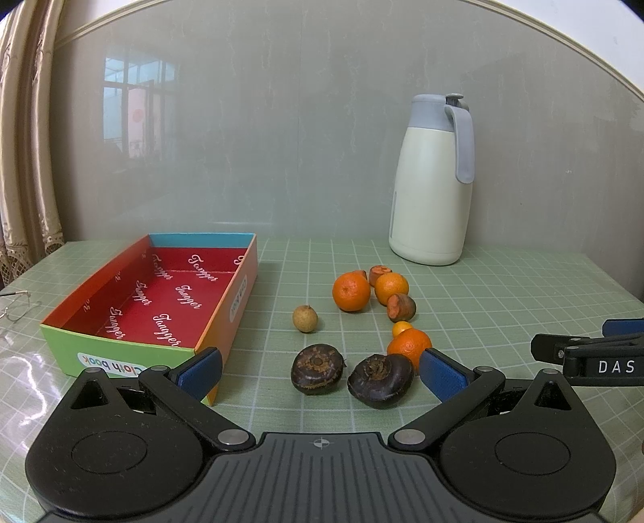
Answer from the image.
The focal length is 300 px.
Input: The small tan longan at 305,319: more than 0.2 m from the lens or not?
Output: yes
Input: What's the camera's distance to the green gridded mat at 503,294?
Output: 0.373 m
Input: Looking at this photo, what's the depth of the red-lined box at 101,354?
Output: 0.177 m
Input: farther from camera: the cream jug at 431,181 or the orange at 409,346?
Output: the cream jug
